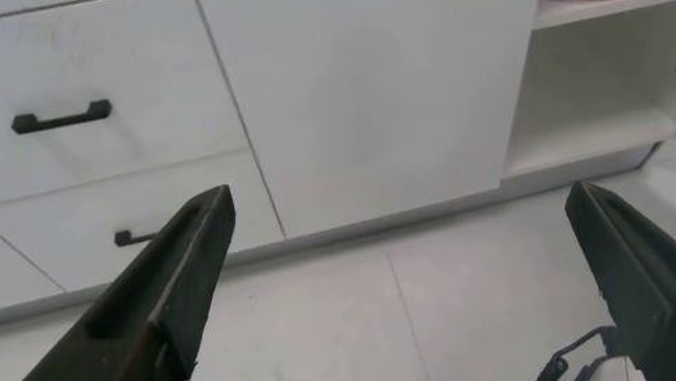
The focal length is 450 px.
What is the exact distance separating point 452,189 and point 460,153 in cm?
8.3

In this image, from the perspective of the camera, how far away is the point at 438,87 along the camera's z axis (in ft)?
1.974

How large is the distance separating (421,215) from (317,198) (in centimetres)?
26.0

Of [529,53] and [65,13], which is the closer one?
[65,13]

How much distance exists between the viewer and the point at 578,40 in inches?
40.56

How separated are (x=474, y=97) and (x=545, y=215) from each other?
36.5 centimetres

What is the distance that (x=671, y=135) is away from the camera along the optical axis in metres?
0.812

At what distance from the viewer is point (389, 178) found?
0.706 meters

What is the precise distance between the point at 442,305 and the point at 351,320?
159 millimetres

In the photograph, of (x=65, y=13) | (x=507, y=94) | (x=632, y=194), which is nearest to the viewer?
(x=65, y=13)

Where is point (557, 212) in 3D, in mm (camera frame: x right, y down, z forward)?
(432, 43, 863)

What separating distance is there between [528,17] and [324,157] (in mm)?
316

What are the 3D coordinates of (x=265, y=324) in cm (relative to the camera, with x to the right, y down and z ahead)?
(-12.4, 23.0, 77.5)

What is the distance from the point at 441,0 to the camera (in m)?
0.515

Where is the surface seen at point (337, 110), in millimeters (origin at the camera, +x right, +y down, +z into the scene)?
(0, -103, 592)

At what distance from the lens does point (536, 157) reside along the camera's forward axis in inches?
31.40

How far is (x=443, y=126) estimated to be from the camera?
653mm

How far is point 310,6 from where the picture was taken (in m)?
0.490

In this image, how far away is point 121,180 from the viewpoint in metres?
0.608

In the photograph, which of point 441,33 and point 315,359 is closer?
point 441,33

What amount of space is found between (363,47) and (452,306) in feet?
1.494

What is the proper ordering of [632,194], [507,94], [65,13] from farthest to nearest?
[632,194], [507,94], [65,13]

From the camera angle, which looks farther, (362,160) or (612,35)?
(612,35)
